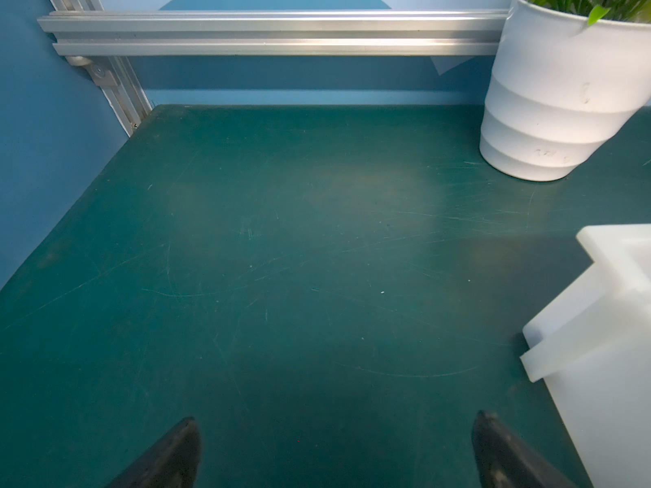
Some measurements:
Question: The back rail seen at 278,31 and the white ribbed flower pot seen at 573,96: which is further from the camera? Answer in JSON.
Answer: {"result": "back rail"}

Question: Does point 298,83 appear deeper in the image than the containers seen at 645,380? Answer in JSON.
Answer: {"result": true}

Question: What's the camera depth reading for point 315,94, in inches? Answer in JSON.
Answer: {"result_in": 14.7}

Question: Need depth of point 215,470 from the camera. (Unit: inches) Answer in JSON.
Answer: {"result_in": 5.1}

